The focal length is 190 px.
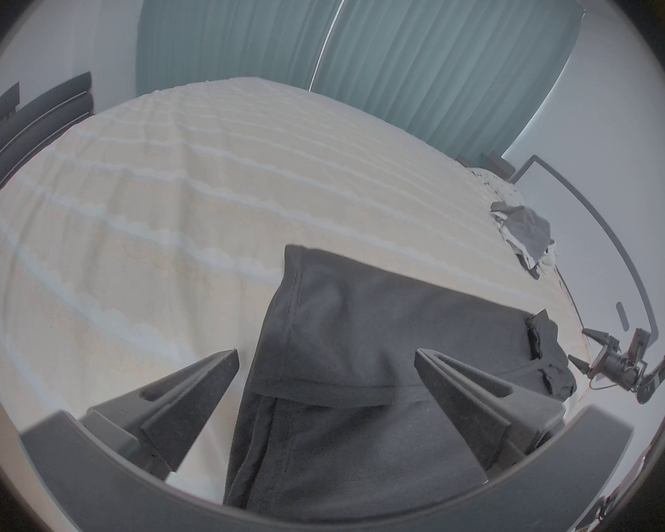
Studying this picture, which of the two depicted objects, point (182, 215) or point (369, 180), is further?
point (369, 180)

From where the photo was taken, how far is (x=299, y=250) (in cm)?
16.0

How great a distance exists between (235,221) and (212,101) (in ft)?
1.51

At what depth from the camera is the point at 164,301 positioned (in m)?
0.10

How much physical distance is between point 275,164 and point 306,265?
0.587 feet

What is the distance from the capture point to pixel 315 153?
300 millimetres

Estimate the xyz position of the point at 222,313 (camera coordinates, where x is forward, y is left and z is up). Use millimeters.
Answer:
(112, 72, -32)

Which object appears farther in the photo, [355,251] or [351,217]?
[351,217]

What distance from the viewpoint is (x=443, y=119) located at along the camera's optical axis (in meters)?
1.12

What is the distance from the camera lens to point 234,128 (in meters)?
0.26

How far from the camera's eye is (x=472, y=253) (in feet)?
1.00

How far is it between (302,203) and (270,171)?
0.07 metres

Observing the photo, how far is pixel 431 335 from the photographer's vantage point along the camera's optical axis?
0.480 feet

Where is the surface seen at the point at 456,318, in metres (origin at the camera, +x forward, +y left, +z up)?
(0.169, -0.124, -0.053)

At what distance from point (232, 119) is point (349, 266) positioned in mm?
382

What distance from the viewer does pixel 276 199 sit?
0.646 feet

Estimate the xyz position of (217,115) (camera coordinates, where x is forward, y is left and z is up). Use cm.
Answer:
(28.1, 23.0, 30.2)

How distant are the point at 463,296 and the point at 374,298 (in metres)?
0.13

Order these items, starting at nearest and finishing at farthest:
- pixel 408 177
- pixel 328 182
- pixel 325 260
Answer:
pixel 325 260 < pixel 328 182 < pixel 408 177

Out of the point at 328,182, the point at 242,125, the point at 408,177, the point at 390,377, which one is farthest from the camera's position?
the point at 408,177

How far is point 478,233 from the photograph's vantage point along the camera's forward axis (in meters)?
0.39

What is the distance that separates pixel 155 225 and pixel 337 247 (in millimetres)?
168

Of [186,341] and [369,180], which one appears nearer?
[186,341]
